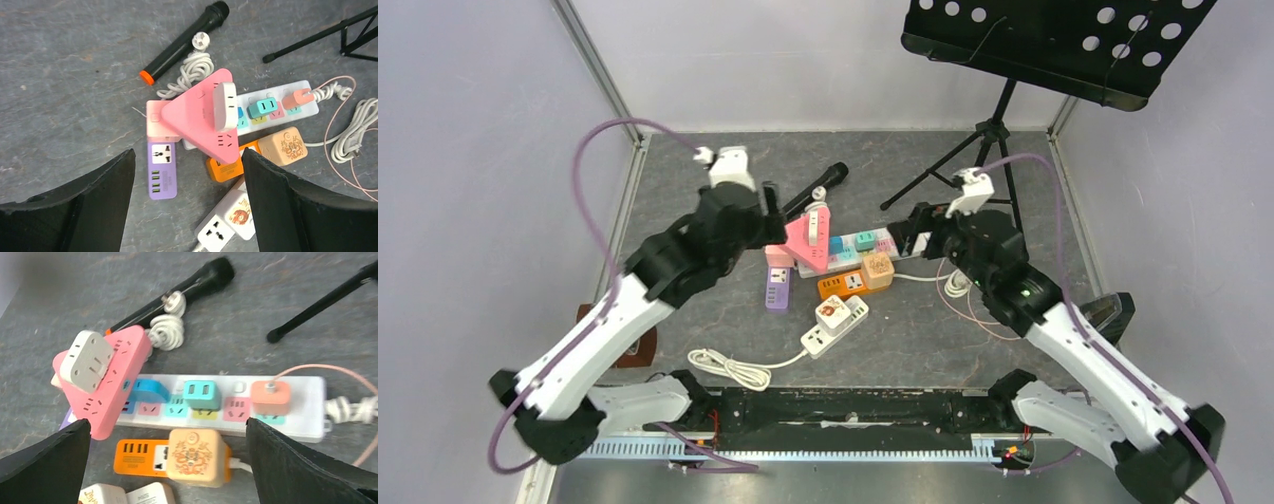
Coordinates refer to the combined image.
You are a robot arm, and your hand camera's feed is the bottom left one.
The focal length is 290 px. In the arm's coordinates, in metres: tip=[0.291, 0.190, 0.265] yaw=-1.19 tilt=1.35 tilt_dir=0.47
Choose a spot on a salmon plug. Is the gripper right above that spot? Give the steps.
Salmon plug: at (270, 398)
Spot straight below the gripper: (241, 487)
Gap right in the picture ≈ 0.052 m
Gap up in the picture ≈ 0.084 m
Picture right, in the arm's axes = (cos(yaw), sin(yaw)) = (cos(-1.19), sin(-1.19)) = (0.372, -0.928)
Picture up, in the arm's axes = (-sin(yaw), cos(yaw)) = (0.928, 0.372)
Move = gap right · picture right + gap up · picture up = 0.052 · (0.372, -0.928) + 0.084 · (0.928, 0.372) = (0.097, -0.017) m
Goal = tip + move = (0.291, 0.190) + (0.097, -0.017) = (0.388, 0.173) m
Length of the move = √(0.097² + (-0.017)²) = 0.098 m
Lined up (within 0.02 m)? 0.098 ≥ 0.02, so no
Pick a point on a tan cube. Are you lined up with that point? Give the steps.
Tan cube: at (196, 457)
Spot straight below the gripper: (241, 487)
Gap right in the picture ≈ -0.031 m
Gap up in the picture ≈ 0.021 m
Picture right, in the arm's axes = (cos(yaw), sin(yaw)) = (cos(-1.19), sin(-1.19)) = (0.372, -0.928)
Picture up, in the arm's axes = (-sin(yaw), cos(yaw)) = (0.928, 0.372)
Move = gap right · picture right + gap up · picture up = -0.031 · (0.372, -0.928) + 0.021 · (0.928, 0.372) = (0.008, 0.037) m
Goal = tip + move = (0.291, 0.190) + (0.008, 0.037) = (0.299, 0.227) m
Length of the move = √(0.008² + 0.037²) = 0.038 m
Lined up (within 0.02 m)? 0.038 ≥ 0.02, so no
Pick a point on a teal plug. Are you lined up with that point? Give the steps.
Teal plug: at (201, 394)
Spot straight below the gripper: (241, 487)
Gap right in the picture ≈ -0.026 m
Gap up in the picture ≈ 0.100 m
Picture right, in the arm's axes = (cos(yaw), sin(yaw)) = (cos(-1.19), sin(-1.19)) = (0.372, -0.928)
Picture up, in the arm's axes = (-sin(yaw), cos(yaw)) = (0.928, 0.372)
Move = gap right · picture right + gap up · picture up = -0.026 · (0.372, -0.928) + 0.100 · (0.928, 0.372) = (0.083, 0.061) m
Goal = tip + move = (0.291, 0.190) + (0.083, 0.061) = (0.374, 0.251) m
Length of the move = √(0.083² + 0.061²) = 0.103 m
Lined up (within 0.02 m)? 0.103 ≥ 0.02, so no
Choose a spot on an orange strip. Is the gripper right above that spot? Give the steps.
Orange strip: at (139, 457)
Spot straight below the gripper: (241, 487)
Gap right in the picture ≈ -0.129 m
Gap up in the picture ≈ 0.042 m
Picture right, in the arm's axes = (cos(yaw), sin(yaw)) = (cos(-1.19), sin(-1.19)) = (0.372, -0.928)
Picture up, in the arm's axes = (-sin(yaw), cos(yaw)) = (0.928, 0.372)
Move = gap right · picture right + gap up · picture up = -0.129 · (0.372, -0.928) + 0.042 · (0.928, 0.372) = (-0.009, 0.135) m
Goal = tip + move = (0.291, 0.190) + (-0.009, 0.135) = (0.282, 0.325) m
Length of the move = √((-0.009)² + 0.135²) = 0.135 m
Lined up (within 0.02 m)? 0.135 ≥ 0.02, so no
